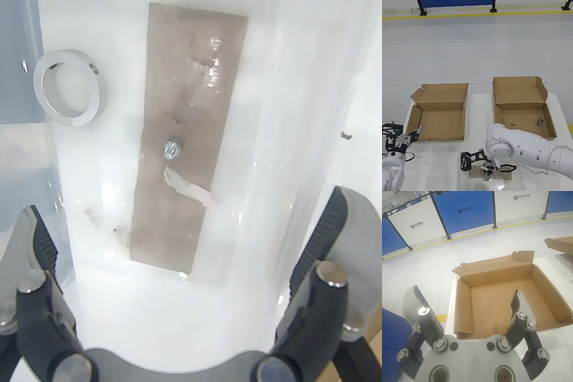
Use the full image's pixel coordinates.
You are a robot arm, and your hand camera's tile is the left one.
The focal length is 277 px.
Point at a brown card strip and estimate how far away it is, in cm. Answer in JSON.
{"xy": [191, 70], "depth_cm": 17.5}
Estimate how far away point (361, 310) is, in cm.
7.7
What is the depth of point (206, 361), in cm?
34.9
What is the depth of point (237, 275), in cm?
26.1
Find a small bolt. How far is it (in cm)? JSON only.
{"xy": [172, 149], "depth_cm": 20.4}
